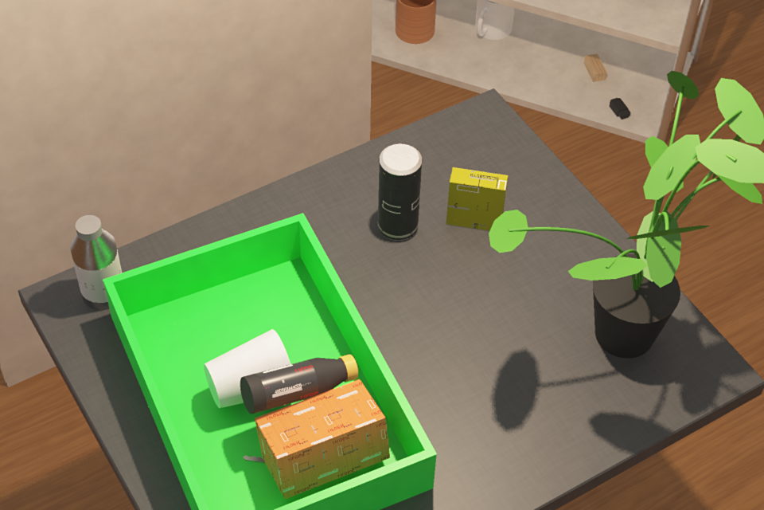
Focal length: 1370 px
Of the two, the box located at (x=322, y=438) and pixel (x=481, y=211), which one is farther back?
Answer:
Pixel (x=481, y=211)
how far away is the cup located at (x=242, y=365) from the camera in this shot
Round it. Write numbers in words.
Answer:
One hundred fifty-seven centimetres
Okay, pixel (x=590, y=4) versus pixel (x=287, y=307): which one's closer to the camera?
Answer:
Pixel (x=287, y=307)
